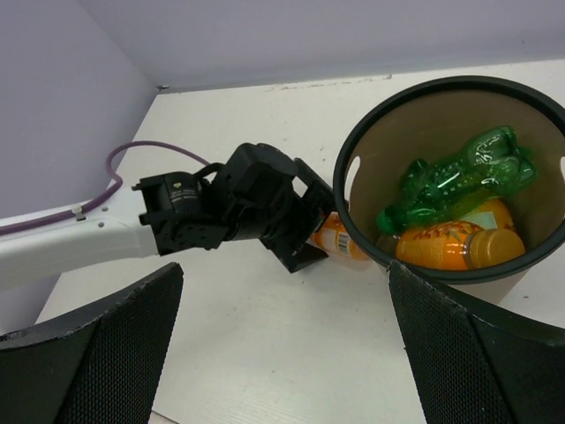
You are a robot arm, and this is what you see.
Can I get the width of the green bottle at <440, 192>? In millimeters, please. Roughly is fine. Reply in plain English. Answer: 56 mm or so.
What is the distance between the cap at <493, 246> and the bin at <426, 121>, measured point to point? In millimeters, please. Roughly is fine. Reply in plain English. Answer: About 148 mm apart.
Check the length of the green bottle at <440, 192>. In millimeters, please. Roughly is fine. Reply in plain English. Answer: Best guess, 152 mm.
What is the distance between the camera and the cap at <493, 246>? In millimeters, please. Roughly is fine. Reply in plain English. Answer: About 273 mm from the camera.
